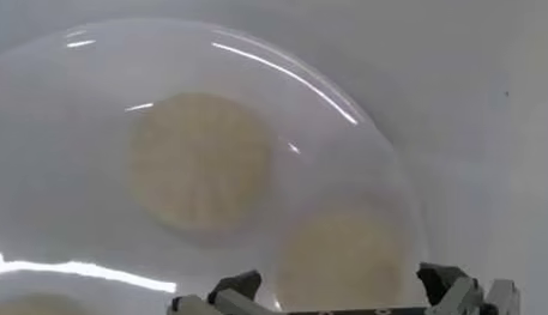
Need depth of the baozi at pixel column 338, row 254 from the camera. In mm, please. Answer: 255 millimetres.
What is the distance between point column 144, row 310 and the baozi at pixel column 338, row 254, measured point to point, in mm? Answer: 125 millimetres.
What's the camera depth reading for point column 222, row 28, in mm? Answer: 272 millimetres.
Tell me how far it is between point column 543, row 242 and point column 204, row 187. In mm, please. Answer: 257 millimetres.
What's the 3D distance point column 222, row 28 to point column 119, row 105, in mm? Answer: 83 millimetres.
